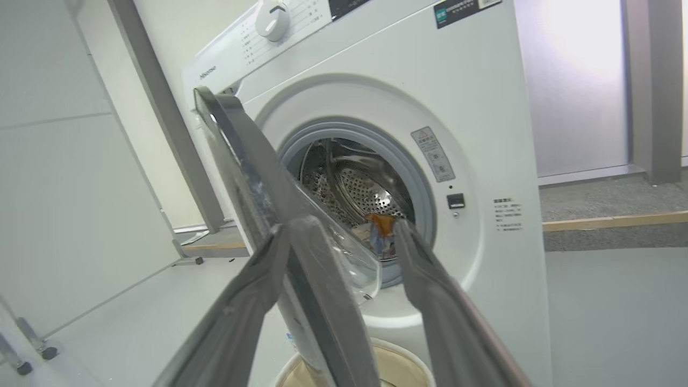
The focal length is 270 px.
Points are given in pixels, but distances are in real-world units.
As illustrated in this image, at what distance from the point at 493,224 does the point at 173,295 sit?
70.82 inches

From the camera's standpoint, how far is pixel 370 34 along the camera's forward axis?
34.0 centimetres

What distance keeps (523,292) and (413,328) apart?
208mm

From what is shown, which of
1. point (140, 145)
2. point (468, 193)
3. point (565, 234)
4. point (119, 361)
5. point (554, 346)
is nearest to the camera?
point (468, 193)

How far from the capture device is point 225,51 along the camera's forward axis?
1.643 ft

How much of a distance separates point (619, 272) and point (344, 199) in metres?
0.855

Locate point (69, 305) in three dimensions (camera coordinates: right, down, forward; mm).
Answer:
(-1626, 668, 1479)

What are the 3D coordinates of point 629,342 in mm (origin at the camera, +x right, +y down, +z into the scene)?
(653, 338, 549)

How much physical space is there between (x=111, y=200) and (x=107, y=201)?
2.4 centimetres

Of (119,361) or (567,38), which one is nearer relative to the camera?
(567,38)

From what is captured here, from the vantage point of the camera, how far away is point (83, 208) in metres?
1.544

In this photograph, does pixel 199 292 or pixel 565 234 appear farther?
pixel 199 292

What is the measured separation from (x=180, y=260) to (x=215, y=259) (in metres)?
0.367

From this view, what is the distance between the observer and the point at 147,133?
175.8 cm

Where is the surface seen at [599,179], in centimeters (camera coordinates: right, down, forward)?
(101.4, -5.5, 99.2)

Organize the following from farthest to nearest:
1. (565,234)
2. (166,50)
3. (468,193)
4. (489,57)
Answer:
(166,50) > (565,234) > (468,193) > (489,57)

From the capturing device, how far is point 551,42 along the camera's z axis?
0.921m

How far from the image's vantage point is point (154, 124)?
1690 millimetres

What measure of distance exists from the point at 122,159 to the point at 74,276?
2.523ft

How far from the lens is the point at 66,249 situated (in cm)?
147.4

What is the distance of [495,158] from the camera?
0.320 m

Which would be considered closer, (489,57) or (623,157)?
(489,57)

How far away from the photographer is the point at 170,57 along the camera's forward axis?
147.1 centimetres
